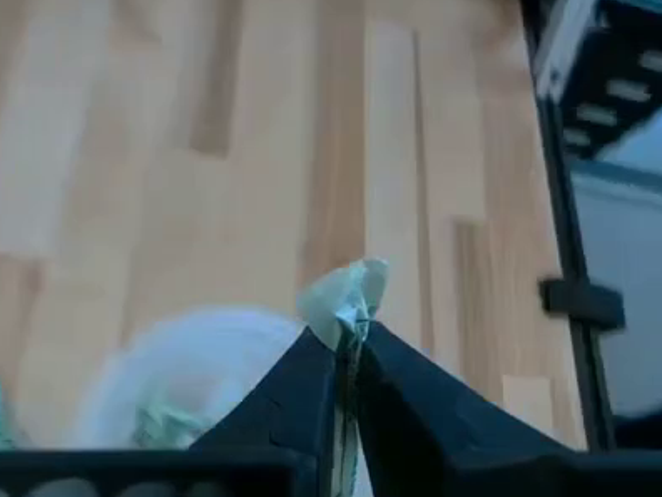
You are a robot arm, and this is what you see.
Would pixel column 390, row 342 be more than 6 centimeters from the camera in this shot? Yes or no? Yes.
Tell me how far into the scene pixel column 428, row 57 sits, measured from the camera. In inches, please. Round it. ~16 inches.
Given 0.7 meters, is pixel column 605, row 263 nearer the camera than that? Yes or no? No.
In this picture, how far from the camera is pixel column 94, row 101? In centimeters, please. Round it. ~31 centimeters.
